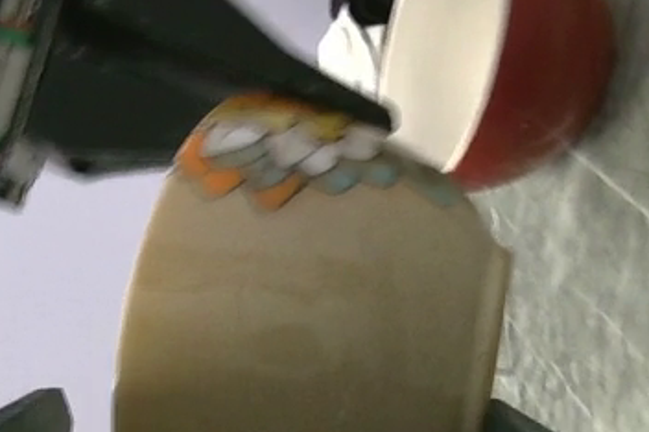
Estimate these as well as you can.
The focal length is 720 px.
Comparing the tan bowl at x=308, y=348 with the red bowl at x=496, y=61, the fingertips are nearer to the tan bowl.
